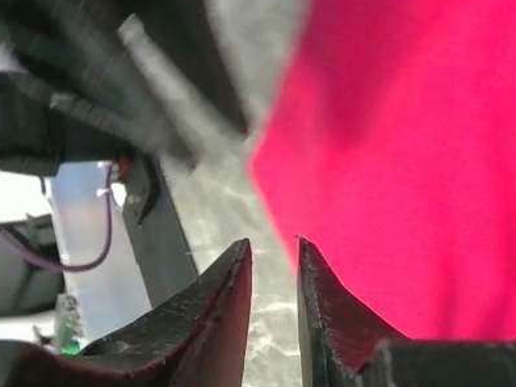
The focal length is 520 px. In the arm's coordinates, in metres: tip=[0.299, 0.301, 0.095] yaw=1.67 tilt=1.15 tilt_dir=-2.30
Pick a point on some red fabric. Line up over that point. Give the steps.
Red fabric: pixel (481, 144)
Where the gripper would land: (454, 223)
Gap right in the picture ≈ 0.008 m
Gap up in the picture ≈ 0.029 m
Picture right, in the arm's axes = (cos(yaw), sin(yaw)) = (cos(1.67), sin(1.67)) = (-0.099, 0.995)
Picture up, in the arm's axes = (-sin(yaw), cos(yaw)) = (-0.995, -0.099)
Move = gap right × picture right + gap up × picture up = 0.008 × (-0.099, 0.995) + 0.029 × (-0.995, -0.099) = (-0.030, 0.005) m
Target = tip + move = (0.299, 0.301) + (-0.030, 0.005) = (0.269, 0.306) m
Length of the move = √((-0.030)² + 0.005²) = 0.030 m
Lined up already (within 0.02 m)? 0.030 ≥ 0.02, so no
